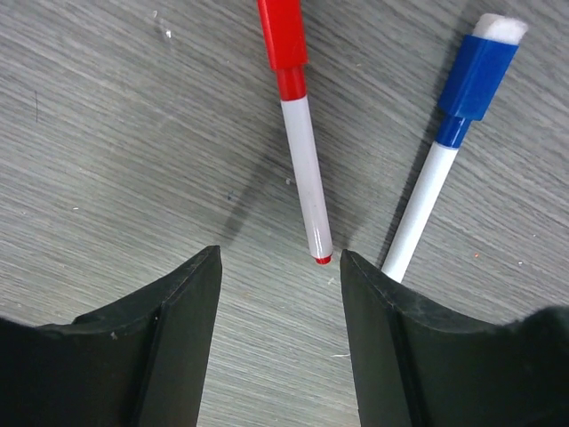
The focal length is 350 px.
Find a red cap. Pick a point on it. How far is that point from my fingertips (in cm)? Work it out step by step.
Where the fingertips would meet: at (279, 254), depth: about 14.9 cm
Red cap: at (281, 15), depth: about 9.9 cm
Ahead = object depth - fingertip depth = 9.9 - 14.9 = -5.0 cm
Right of the fingertips: about 0.1 cm
Down from the fingertips: about -7.4 cm
Total distance = sqrt(ahead^2 + right^2 + down^2) = sqrt((-5.0)^2 + 0.1^2 + (-7.4)^2) = 8.9 cm
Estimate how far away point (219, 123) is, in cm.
12.7
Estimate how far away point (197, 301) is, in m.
0.109
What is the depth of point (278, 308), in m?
0.174
